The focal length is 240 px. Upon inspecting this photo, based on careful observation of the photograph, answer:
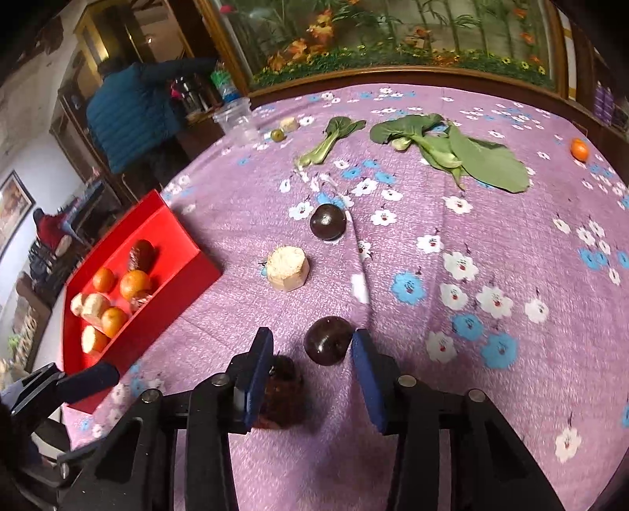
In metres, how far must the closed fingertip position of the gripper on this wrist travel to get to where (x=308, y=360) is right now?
0.02

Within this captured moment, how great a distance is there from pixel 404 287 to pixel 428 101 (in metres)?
0.43

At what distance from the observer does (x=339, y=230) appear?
183 millimetres

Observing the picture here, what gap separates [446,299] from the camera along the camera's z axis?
134mm

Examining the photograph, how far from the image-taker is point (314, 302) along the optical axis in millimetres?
161

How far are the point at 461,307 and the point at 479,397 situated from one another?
0.08 metres

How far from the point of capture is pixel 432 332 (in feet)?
0.41

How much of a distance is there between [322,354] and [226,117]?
0.43 m

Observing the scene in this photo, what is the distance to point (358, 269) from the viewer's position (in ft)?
0.54

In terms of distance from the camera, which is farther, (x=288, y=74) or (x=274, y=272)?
(x=288, y=74)

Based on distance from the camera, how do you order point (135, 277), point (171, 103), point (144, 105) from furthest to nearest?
1. point (171, 103)
2. point (144, 105)
3. point (135, 277)

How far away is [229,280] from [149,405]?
0.479ft

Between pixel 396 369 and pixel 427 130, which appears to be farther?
pixel 427 130

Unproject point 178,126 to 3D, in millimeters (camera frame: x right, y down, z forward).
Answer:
(-822, -900, 1135)

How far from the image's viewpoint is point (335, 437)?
4.13 inches

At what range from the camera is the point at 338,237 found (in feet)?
0.62

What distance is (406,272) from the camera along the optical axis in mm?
152

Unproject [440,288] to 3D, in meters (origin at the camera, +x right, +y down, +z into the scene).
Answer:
(0.083, 0.011, 0.138)

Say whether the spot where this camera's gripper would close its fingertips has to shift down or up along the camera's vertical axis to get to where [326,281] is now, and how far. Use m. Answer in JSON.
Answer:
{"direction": "up", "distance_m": 0.029}

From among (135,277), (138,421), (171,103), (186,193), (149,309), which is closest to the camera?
(138,421)

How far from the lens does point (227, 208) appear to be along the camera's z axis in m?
0.27

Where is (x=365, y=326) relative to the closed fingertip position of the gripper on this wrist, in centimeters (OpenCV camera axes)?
(3.1, -0.4, 0.9)

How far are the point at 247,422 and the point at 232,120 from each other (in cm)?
45.6

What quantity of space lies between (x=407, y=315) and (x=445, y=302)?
0.088 feet

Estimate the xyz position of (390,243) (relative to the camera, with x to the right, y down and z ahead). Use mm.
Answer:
(58, -20, 169)

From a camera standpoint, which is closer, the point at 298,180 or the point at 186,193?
the point at 298,180

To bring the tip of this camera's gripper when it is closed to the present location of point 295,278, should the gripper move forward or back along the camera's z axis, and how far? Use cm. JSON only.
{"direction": "forward", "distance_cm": 3.4}
